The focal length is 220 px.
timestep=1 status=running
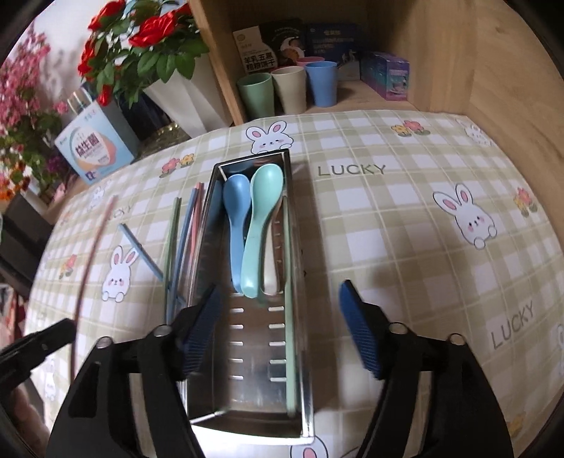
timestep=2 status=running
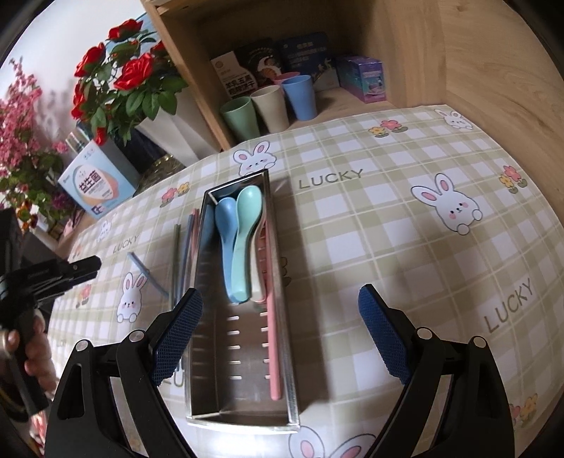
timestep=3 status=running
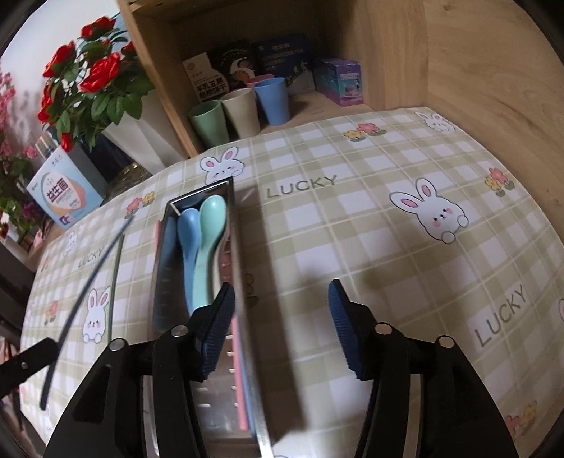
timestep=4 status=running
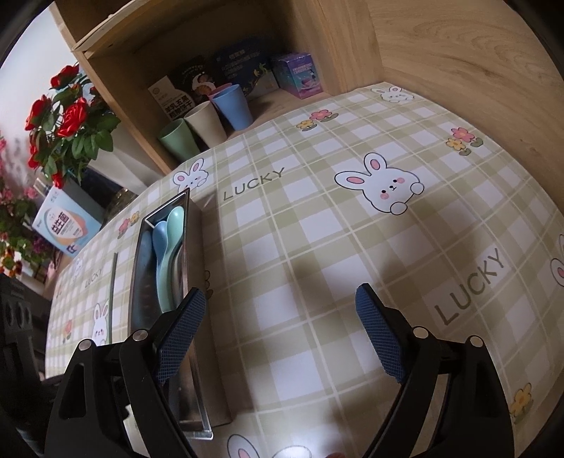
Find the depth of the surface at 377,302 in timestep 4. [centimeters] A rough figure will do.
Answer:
9 centimeters or so.
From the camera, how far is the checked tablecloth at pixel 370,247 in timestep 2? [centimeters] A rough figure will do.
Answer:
Its depth is about 21 centimeters.
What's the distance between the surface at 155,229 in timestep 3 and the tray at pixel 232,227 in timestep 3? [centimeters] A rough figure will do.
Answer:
The distance is about 17 centimeters.
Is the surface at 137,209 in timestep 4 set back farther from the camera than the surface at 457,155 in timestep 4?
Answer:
Yes.
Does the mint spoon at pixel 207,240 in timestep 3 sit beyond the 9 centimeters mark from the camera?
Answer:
Yes.
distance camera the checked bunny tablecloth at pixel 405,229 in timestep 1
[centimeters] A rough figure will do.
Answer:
20 centimeters from the camera.
